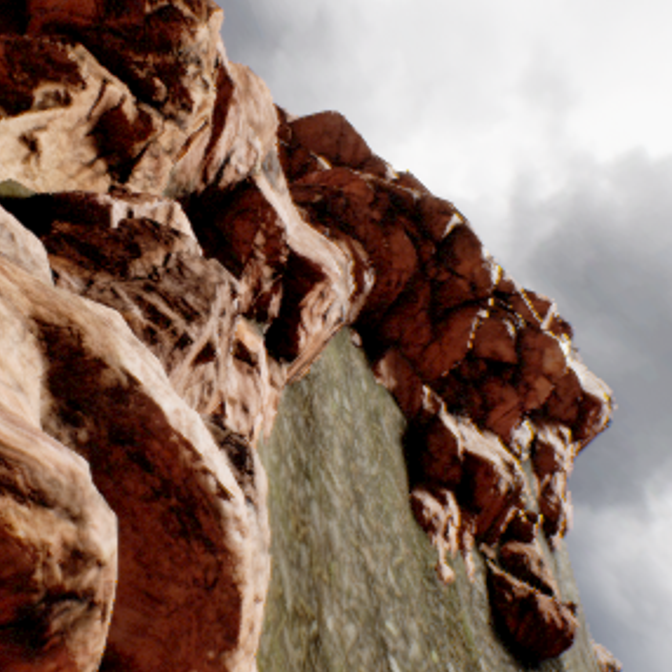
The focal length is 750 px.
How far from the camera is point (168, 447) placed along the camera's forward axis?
21.9 ft

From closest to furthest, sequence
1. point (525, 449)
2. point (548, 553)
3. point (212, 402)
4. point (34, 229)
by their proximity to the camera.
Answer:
point (34, 229) < point (212, 402) < point (525, 449) < point (548, 553)

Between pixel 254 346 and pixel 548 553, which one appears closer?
pixel 254 346

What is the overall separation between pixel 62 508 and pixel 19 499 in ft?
0.88

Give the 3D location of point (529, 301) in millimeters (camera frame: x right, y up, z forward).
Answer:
(17696, 3604, 77958)

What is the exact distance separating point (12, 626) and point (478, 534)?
2327 inches

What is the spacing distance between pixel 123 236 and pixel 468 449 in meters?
48.2

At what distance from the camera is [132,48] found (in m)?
16.7

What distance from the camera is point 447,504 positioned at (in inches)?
2174

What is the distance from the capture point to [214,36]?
19690 mm

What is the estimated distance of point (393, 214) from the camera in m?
56.2

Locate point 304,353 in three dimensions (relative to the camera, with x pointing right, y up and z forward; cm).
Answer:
(-162, -72, 3469)

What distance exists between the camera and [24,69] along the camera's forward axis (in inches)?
552

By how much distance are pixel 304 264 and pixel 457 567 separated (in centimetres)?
3115

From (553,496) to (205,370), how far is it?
230ft

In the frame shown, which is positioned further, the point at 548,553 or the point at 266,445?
the point at 548,553

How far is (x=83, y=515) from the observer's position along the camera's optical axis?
415 cm

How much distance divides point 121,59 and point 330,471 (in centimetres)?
2681

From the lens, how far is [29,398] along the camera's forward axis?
5.34 metres

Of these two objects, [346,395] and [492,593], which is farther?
[492,593]

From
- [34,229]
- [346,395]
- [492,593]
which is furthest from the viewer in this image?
[492,593]

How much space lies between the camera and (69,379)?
238 inches

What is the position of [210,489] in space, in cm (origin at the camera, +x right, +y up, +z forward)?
(-117, -139, 686)
